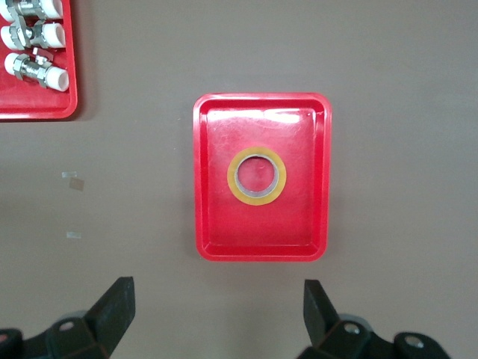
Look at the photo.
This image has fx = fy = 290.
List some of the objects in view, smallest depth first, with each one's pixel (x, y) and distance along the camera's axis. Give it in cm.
metal valve: [19, 36]; 51.1 cm
metal valve: [41, 69]; 52.8 cm
yellow tape roll: [267, 196]; 55.9 cm
red plastic tray: [19, 100]; 57.9 cm
red plastic tray: [249, 140]; 58.4 cm

